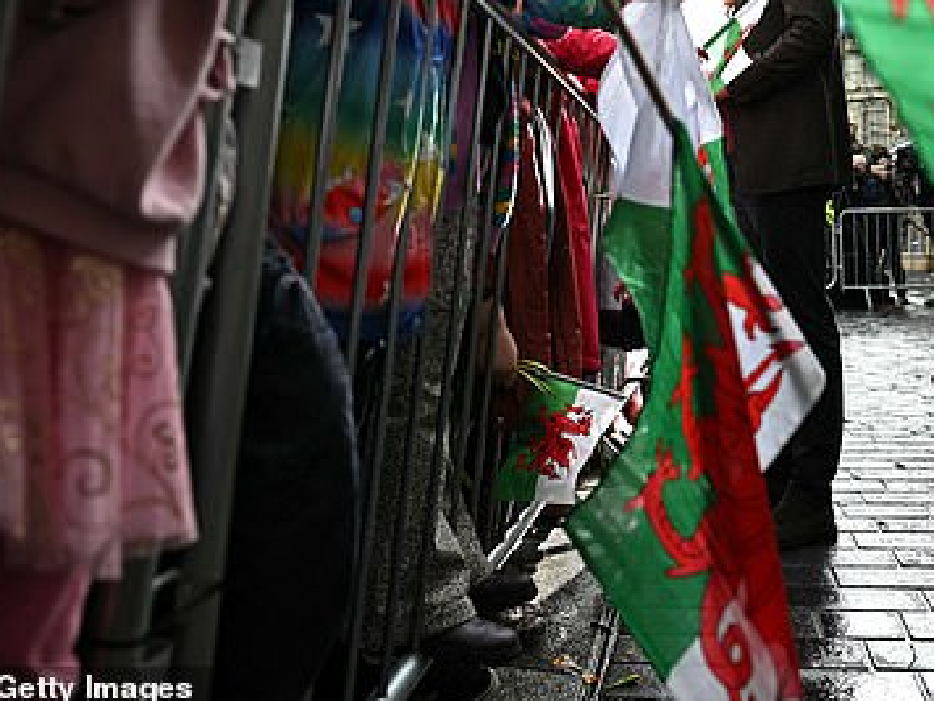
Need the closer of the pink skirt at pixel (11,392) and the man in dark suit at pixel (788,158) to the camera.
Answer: pink skirt
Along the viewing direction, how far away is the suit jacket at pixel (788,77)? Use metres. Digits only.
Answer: 3.633
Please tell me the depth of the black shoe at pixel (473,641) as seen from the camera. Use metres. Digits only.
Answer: 2.300
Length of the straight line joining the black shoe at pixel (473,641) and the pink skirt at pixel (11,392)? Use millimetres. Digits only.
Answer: 1261
